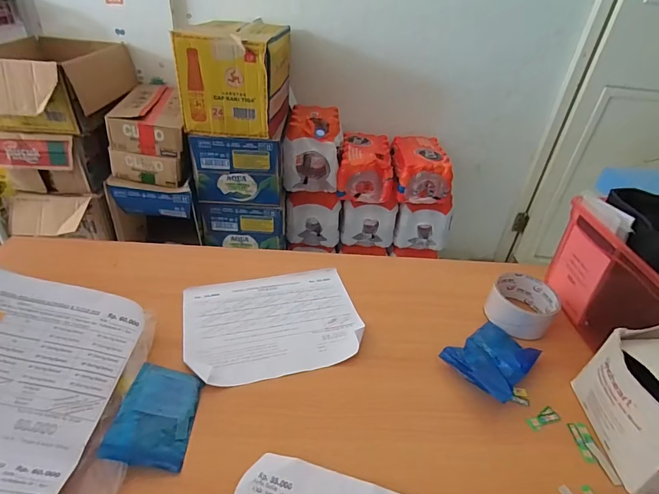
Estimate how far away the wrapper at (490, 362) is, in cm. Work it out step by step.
Endpoints: (440, 351), (513, 397)
Real span ≈ 9.9 cm
Span in the image = √((513 - 440)² + (397 - 351)²) = 86 px
Focal length ≈ 380 px
Depth = focal length × real span / span in the image = 380 × 9.9 / 86 = 43.7 cm
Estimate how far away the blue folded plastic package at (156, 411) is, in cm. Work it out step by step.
Endpoints: (163, 367), (135, 466)
Real span ≈ 9.7 cm
Span in the image = √((163 - 135)² + (466 - 367)²) = 103 px
Depth = focal length × real span / span in the image = 380 × 9.7 / 103 = 35.8 cm
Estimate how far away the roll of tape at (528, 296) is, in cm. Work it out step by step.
Endpoints: (492, 285), (551, 322)
Real span ≈ 9.2 cm
Span in the image = √((551 - 492)² + (322 - 285)²) = 70 px
Depth = focal length × real span / span in the image = 380 × 9.2 / 70 = 49.9 cm
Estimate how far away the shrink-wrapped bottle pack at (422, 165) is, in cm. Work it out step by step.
Endpoints: (422, 136), (422, 203)
Real span ≈ 25.6 cm
Span in the image = 203 - 136 = 67 px
Depth = focal length × real span / span in the image = 380 × 25.6 / 67 = 145.2 cm
